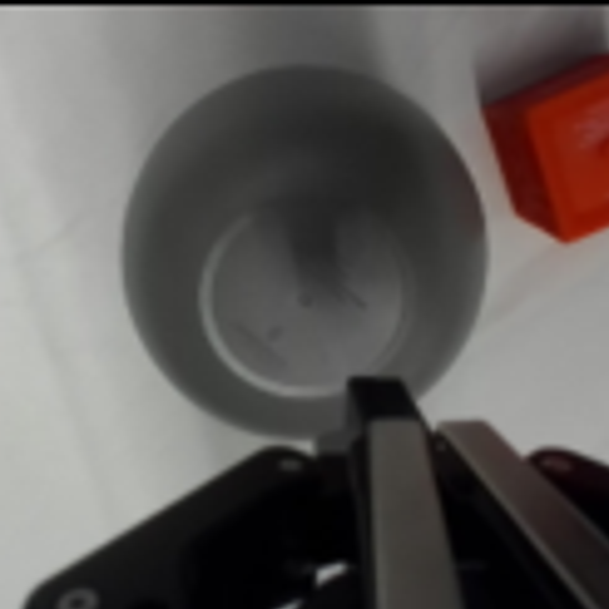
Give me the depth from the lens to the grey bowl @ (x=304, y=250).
22.1 centimetres
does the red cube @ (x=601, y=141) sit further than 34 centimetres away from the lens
no
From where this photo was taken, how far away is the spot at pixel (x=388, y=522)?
8.9 centimetres
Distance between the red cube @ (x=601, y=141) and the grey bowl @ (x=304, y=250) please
11.6 centimetres
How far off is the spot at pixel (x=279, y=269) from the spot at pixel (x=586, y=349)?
17.5 centimetres
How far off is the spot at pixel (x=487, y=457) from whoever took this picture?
10.9 centimetres
